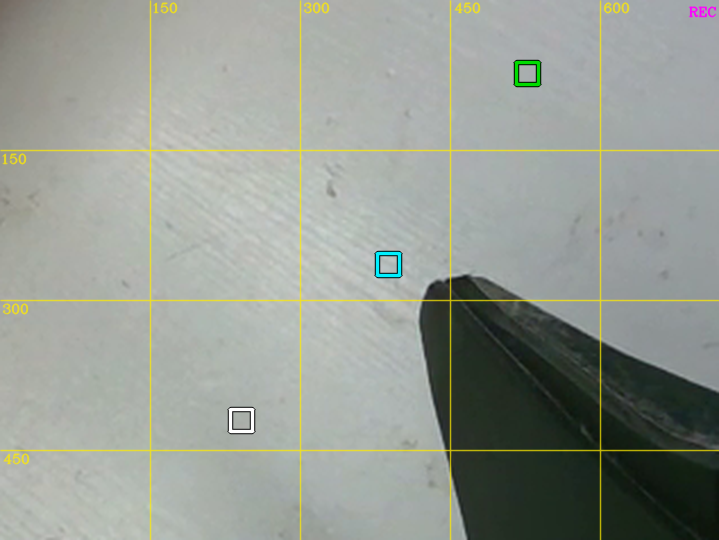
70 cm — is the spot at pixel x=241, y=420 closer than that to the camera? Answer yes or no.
Yes
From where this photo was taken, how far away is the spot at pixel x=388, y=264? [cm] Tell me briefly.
Close to 33.6 cm.
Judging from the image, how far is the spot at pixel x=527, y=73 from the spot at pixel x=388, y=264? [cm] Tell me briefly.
roughly 7.9 cm
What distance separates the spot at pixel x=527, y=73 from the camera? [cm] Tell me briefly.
The spot at pixel x=527, y=73 sits about 34.0 cm away.
